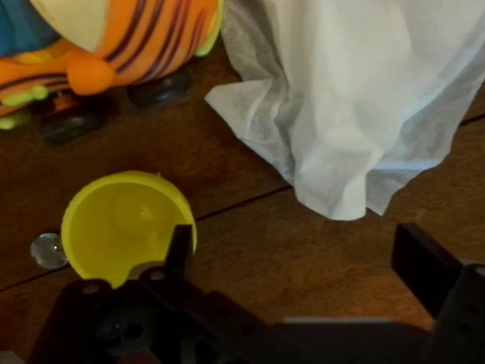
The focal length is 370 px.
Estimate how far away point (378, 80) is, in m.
0.15
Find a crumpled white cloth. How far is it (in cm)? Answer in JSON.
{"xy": [344, 102], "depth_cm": 14.5}
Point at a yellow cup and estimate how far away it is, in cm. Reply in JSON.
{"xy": [119, 225], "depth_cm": 20.4}
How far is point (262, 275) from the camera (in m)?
0.22
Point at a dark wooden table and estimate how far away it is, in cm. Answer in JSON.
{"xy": [284, 275], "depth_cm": 21.9}
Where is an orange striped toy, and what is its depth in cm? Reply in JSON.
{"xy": [119, 51], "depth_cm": 12.4}
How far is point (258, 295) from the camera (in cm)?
22.2
